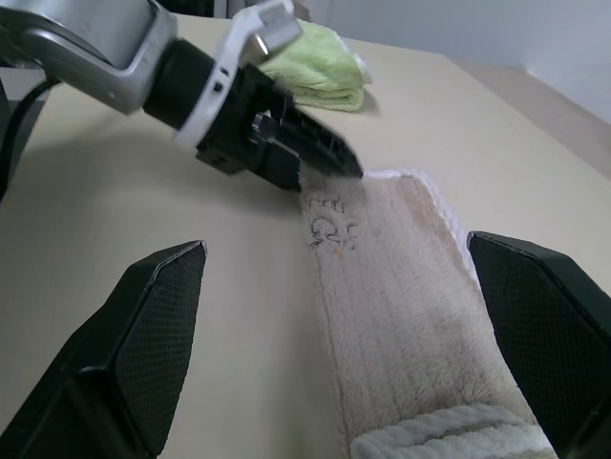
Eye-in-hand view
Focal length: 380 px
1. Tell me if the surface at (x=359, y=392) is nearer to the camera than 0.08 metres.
nope
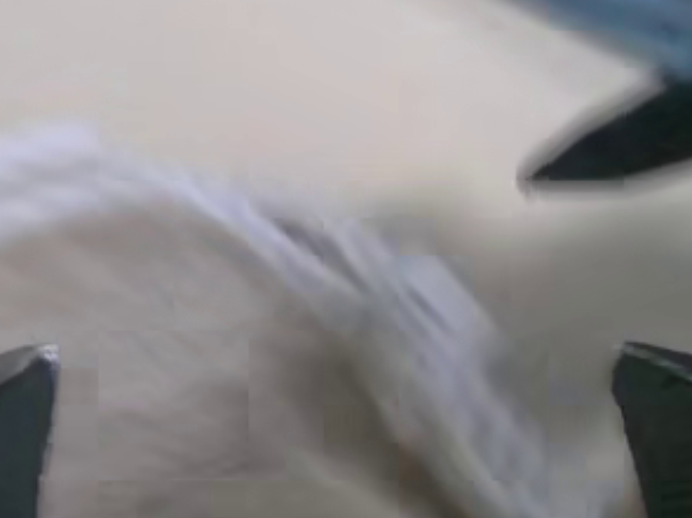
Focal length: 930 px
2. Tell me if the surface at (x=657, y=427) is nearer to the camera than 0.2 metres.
yep
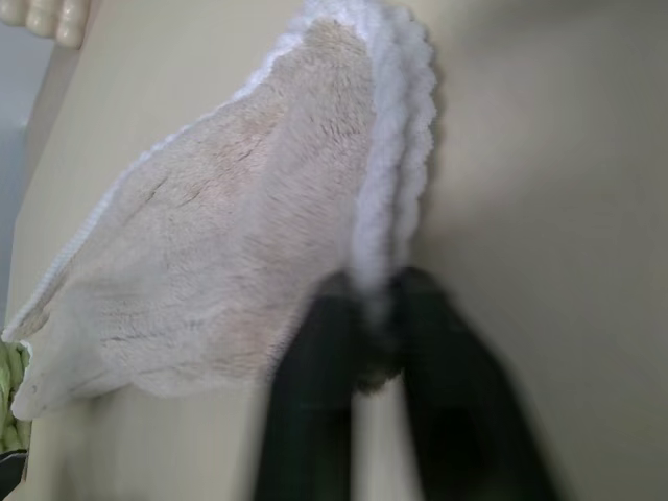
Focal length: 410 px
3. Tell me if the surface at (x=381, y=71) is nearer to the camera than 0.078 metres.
nope
